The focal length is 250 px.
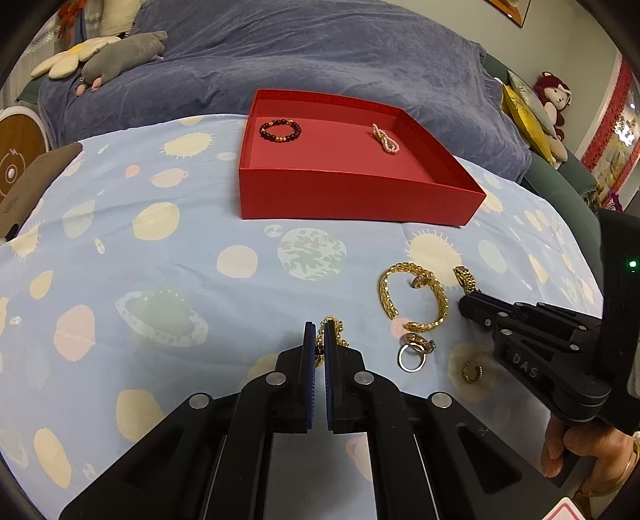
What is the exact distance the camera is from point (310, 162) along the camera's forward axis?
263 millimetres

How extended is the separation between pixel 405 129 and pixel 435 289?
0.287 m

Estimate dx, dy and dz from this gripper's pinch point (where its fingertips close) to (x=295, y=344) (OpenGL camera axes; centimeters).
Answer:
(-1.5, -1.1, -1.4)

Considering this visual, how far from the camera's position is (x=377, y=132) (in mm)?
327

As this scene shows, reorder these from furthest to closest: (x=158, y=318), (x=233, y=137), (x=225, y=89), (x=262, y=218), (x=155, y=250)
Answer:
(x=225, y=89) > (x=233, y=137) > (x=262, y=218) > (x=155, y=250) > (x=158, y=318)

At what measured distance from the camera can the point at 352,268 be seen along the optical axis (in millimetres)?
186

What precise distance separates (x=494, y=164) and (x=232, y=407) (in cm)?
118.5

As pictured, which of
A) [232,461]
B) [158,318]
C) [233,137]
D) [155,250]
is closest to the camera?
[232,461]

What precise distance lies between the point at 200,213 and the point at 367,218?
146 millimetres

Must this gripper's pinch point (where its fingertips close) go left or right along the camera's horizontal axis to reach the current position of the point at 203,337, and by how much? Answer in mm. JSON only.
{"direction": "left", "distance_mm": 71}

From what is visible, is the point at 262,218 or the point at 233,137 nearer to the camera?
the point at 262,218

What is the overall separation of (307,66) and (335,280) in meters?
0.829

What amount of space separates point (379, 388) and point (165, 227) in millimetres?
192

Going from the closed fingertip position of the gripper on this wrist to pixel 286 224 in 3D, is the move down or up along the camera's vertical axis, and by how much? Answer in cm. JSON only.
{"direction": "up", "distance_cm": 7.1}

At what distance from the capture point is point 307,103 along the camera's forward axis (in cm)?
31.8

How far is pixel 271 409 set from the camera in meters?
0.068

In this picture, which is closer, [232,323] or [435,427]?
[435,427]

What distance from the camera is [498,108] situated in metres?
0.901

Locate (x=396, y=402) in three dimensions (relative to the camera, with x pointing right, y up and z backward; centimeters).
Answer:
(2.3, -4.1, -6.6)

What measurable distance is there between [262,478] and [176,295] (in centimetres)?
13.6

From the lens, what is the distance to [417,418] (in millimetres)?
65

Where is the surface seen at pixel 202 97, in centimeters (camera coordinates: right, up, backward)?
(-36.8, 53.1, -56.2)

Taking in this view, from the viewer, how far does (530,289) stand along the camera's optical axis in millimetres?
225

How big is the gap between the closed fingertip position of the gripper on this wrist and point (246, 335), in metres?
0.047

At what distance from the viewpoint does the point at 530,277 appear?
0.235m

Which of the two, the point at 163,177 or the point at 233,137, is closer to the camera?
the point at 163,177

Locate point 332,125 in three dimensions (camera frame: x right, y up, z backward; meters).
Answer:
(0.017, 0.223, -0.339)
